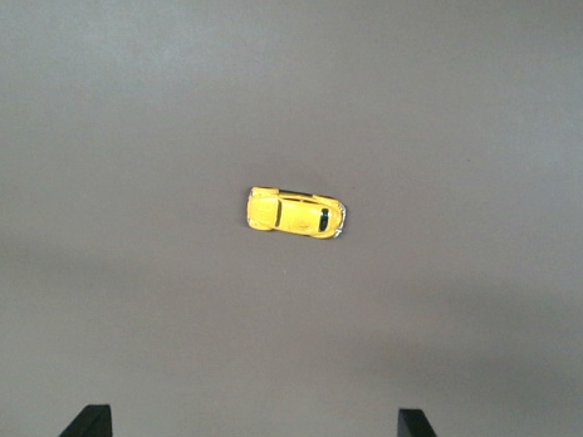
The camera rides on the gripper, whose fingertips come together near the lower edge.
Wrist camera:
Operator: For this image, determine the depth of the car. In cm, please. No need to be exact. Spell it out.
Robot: Fifty-two centimetres.
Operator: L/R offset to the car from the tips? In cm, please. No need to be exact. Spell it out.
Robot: Right by two centimetres.
